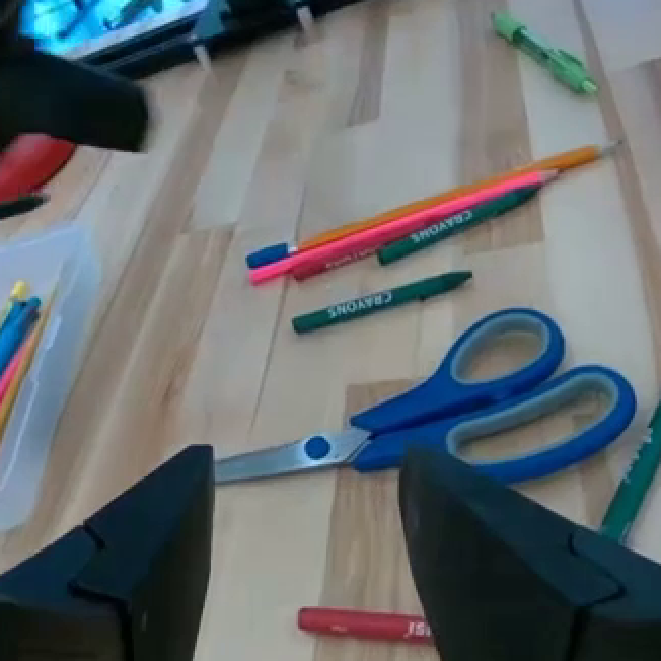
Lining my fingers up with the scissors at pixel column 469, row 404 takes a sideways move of 7 centimetres to the right.
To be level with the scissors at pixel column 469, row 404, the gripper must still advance 14 centimetres.
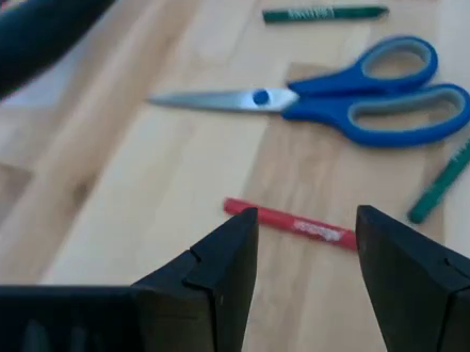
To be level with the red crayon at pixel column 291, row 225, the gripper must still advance 5 centimetres.
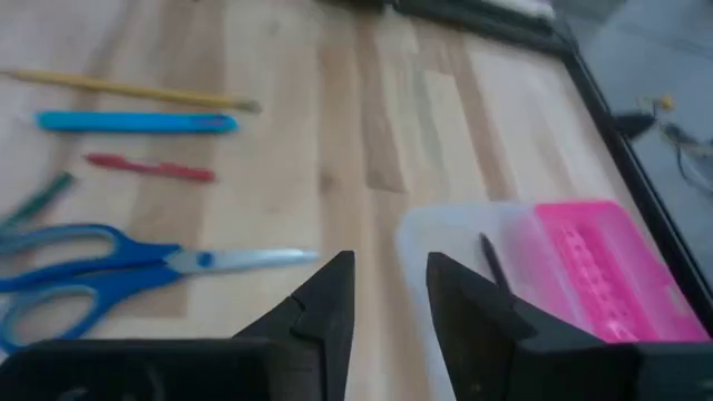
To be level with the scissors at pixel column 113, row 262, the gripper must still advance 10 centimetres.
